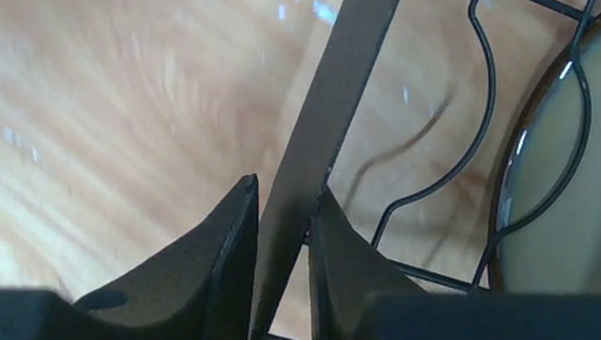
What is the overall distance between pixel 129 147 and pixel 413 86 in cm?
9.4

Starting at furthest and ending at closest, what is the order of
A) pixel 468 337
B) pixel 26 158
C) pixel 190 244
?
pixel 26 158 → pixel 190 244 → pixel 468 337

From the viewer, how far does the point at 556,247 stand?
201mm

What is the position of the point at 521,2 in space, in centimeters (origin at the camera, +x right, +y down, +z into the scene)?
(7.3, -5.6, 19.0)

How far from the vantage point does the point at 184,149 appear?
190mm

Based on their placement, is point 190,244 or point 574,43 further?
point 574,43

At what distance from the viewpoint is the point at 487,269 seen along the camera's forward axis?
21.4cm

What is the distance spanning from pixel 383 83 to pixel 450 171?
39 mm

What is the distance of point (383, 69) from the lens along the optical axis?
0.627 ft

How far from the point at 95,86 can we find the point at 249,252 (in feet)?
0.307

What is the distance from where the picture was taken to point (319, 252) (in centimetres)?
9.8

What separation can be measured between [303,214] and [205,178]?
73 mm

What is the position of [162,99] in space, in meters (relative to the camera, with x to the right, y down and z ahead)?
(-0.043, -0.022, 0.185)

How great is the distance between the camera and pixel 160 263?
9.5 centimetres

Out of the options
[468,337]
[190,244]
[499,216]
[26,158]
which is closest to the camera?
[468,337]

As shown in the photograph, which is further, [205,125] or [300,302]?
[300,302]

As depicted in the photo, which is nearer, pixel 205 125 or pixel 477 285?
pixel 205 125

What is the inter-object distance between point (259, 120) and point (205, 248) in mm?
95

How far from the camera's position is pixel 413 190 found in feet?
0.669

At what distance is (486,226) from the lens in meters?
0.211

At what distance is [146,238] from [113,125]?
0.127ft

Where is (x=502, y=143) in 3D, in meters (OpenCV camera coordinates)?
(0.070, -0.009, 0.203)

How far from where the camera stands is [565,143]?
0.646 feet
